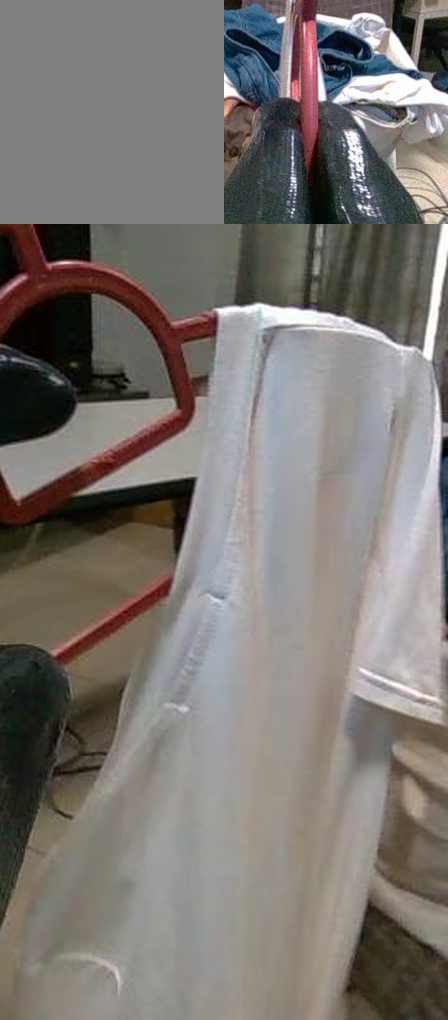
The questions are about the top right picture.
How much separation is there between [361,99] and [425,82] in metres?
0.097

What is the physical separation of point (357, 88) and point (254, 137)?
41.7 cm

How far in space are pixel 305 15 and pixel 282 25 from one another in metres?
0.589

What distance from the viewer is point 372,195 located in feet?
0.209

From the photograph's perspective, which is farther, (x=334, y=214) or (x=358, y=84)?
(x=358, y=84)

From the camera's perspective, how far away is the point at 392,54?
2.194 ft

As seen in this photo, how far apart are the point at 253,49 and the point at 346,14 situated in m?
0.420

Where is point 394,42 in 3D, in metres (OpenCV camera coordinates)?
(0.105, -0.127, 0.676)

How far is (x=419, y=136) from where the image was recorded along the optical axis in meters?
0.526

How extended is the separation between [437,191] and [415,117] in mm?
953

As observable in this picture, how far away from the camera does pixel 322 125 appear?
79mm

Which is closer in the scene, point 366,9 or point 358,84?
point 358,84

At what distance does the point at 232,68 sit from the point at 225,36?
0.165 feet

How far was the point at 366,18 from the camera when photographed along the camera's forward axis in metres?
0.670

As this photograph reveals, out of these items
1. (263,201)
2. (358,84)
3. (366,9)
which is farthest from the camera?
(366,9)

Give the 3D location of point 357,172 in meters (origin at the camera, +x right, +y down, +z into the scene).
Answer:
(0.004, 0.011, 0.067)

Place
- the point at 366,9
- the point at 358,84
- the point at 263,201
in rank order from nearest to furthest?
1. the point at 263,201
2. the point at 358,84
3. the point at 366,9

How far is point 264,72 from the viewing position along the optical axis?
0.461 metres

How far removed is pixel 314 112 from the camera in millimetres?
78

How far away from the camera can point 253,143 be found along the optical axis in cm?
7.1

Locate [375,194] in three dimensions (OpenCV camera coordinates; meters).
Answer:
(0.006, 0.014, 0.064)

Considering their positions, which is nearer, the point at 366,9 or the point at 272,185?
the point at 272,185

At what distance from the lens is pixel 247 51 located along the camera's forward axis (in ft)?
1.623
